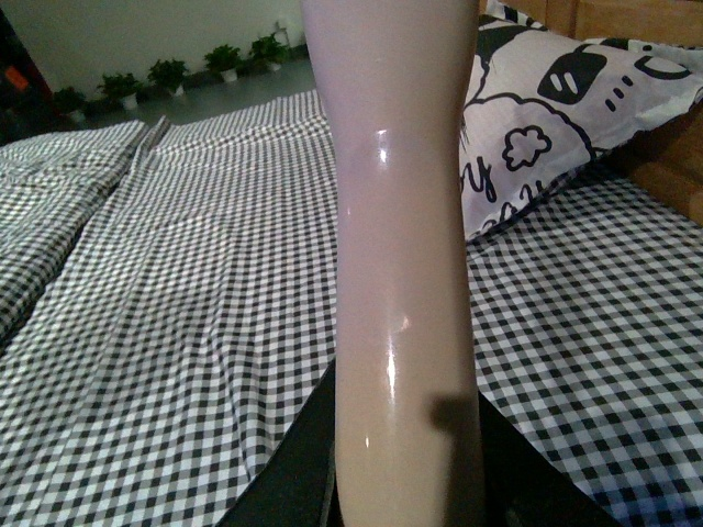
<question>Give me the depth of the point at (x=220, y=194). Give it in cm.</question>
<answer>103.8 cm</answer>
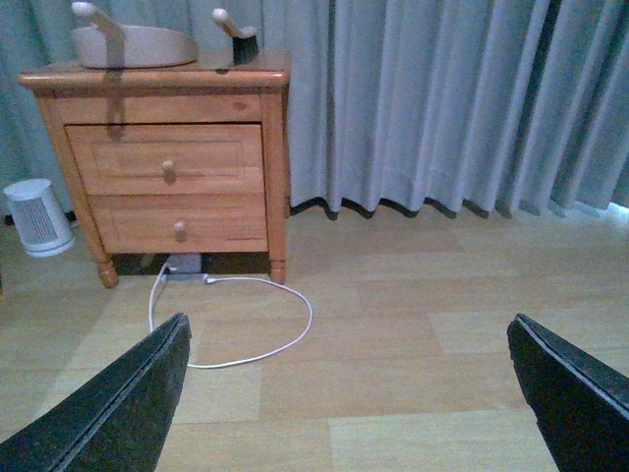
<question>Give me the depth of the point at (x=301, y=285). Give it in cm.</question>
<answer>100.9 cm</answer>
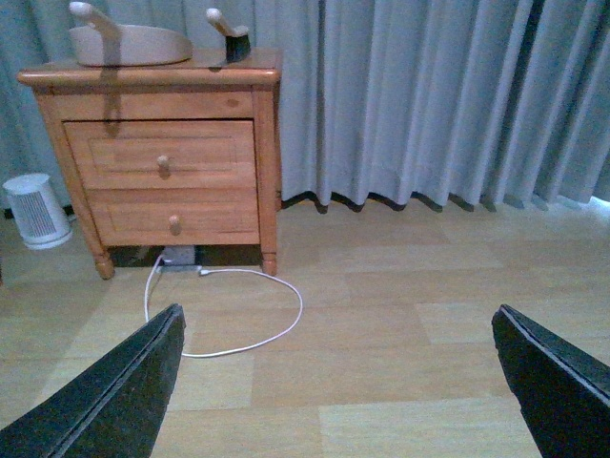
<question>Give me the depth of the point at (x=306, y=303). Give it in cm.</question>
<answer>91.5 cm</answer>
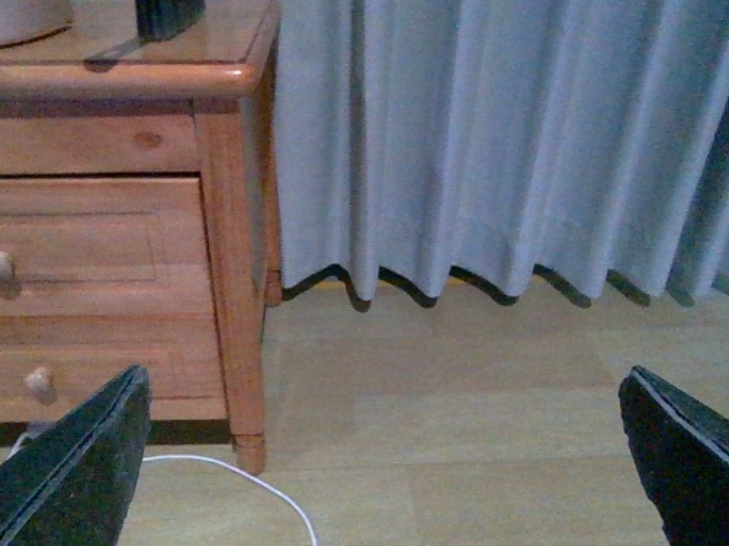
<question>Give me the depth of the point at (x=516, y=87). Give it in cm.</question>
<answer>85.8 cm</answer>
